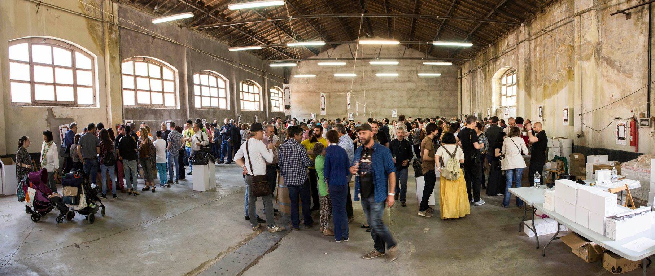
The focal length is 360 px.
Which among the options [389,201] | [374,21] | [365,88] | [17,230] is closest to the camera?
[389,201]

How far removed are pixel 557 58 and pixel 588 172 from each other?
14.6ft

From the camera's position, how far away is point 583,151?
8703mm

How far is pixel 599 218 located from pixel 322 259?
8.53 ft

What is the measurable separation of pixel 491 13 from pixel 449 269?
36.1 ft

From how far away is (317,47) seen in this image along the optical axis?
73.5 ft

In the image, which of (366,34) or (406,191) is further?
(366,34)

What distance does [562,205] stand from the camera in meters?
3.61

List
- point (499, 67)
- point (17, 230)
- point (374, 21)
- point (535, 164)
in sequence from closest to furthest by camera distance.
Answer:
point (17, 230)
point (535, 164)
point (499, 67)
point (374, 21)

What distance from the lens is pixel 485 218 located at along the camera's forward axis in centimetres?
523

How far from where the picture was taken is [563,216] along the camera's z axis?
3.61m

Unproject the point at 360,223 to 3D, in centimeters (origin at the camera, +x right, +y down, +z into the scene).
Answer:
(47, 123, 515)

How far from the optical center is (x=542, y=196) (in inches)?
171

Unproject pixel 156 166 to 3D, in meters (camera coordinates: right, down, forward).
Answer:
(-3.69, 0.61, 7.70)

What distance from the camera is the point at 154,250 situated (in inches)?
164

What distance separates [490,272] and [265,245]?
252 cm

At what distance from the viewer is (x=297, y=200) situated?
4.83 m

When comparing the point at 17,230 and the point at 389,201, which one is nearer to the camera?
the point at 389,201

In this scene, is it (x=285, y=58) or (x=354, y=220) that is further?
(x=285, y=58)

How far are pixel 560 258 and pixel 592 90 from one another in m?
6.23

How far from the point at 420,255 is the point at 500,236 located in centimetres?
127

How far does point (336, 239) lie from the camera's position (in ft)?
14.3

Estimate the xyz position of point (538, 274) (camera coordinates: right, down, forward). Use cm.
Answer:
(200, 129, 338)
